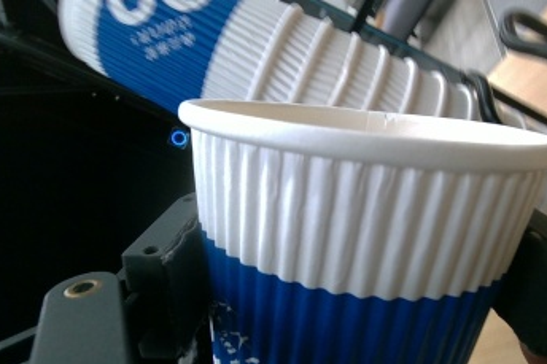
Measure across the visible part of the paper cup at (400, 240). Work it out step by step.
Physical span ≈ 6.1 cm
Opposite edges: (204, 240), (520, 240)
Span in the image = 520 − 204 = 316 px
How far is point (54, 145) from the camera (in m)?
1.255
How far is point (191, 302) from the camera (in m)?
0.075
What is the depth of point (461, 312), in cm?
6.3
